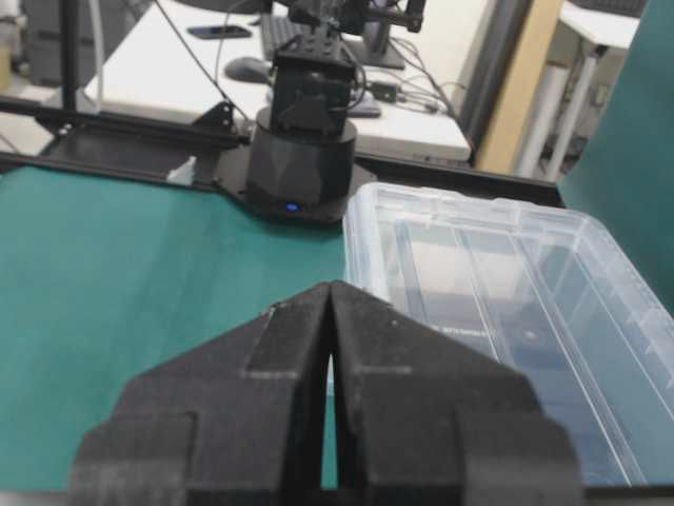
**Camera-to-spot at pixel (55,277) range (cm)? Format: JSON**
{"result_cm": 52.0}

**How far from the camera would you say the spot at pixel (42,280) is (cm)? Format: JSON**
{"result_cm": 51.5}

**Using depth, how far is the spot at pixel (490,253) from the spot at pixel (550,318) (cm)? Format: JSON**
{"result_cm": 6.3}

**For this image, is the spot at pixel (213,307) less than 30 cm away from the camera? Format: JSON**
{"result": false}

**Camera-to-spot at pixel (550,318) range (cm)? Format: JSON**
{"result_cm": 48.5}

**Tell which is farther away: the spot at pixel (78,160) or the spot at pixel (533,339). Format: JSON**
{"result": "spot at pixel (78,160)"}

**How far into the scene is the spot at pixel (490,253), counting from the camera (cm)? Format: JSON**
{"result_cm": 48.4}

